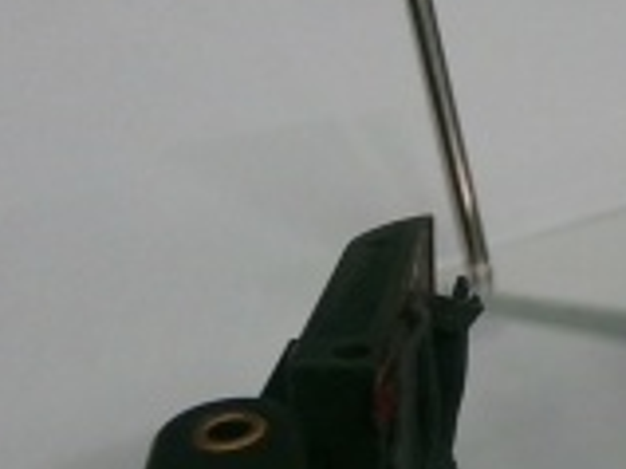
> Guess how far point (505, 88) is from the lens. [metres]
~0.267 m.
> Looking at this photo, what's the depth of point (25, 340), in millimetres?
~182 mm.
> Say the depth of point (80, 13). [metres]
~0.266 m.
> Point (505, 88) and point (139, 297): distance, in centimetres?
~13.6 cm.
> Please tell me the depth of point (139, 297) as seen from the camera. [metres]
~0.192 m.
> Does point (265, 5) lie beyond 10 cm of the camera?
Yep.
